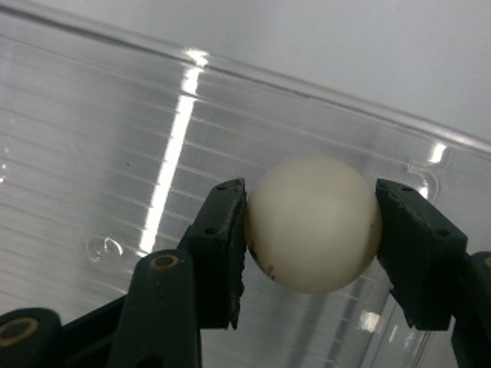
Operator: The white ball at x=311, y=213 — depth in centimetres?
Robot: 7.9 cm
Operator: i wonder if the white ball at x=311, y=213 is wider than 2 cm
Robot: Yes
